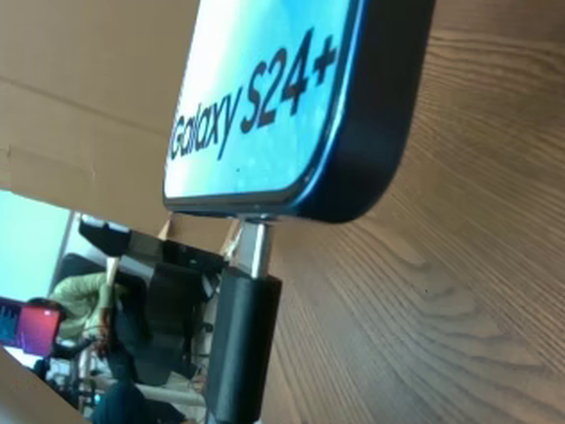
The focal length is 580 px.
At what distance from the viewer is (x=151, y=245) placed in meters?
3.444

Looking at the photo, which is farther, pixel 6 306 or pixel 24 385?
pixel 6 306

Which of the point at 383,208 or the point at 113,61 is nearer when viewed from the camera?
the point at 383,208

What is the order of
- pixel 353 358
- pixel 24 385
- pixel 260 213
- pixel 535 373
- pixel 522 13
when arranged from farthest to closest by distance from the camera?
pixel 353 358, pixel 522 13, pixel 535 373, pixel 24 385, pixel 260 213

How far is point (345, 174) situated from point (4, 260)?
3621mm

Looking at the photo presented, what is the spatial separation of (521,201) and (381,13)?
0.341m

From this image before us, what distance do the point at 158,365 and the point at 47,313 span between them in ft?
2.941

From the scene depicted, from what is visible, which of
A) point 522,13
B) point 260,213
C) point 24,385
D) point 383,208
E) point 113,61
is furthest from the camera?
point 113,61

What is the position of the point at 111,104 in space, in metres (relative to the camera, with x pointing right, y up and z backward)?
(-0.235, 0.146, -0.790)

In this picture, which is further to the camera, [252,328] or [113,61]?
[113,61]

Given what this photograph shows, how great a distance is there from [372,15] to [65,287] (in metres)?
3.565

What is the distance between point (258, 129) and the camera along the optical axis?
0.068m

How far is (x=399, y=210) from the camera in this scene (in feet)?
1.593

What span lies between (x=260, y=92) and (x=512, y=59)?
1.275 feet

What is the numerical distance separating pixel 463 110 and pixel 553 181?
121mm

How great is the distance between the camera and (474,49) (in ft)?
1.506

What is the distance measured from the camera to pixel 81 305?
334.5cm

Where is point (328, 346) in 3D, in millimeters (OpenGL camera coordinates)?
(40, -122, -525)

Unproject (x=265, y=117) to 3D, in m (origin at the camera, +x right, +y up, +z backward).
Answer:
(-0.002, 0.011, -0.067)

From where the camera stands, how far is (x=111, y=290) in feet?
11.022

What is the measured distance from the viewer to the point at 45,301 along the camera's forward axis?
2.683 m

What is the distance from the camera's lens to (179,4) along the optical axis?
780 mm

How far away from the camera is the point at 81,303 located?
10.981ft
